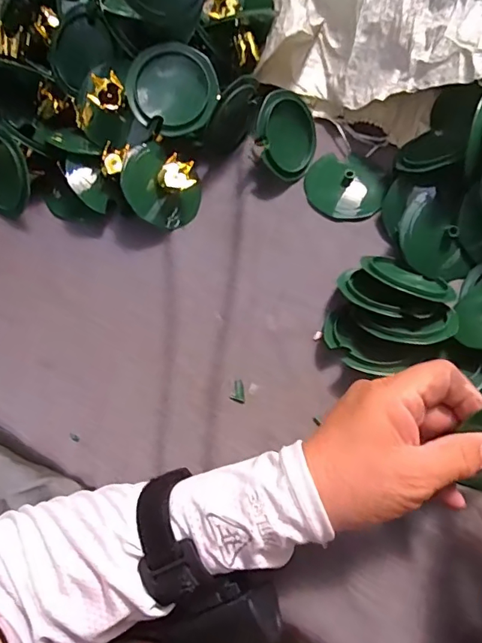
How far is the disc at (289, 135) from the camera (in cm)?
42.5
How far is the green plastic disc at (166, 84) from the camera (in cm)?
39.5
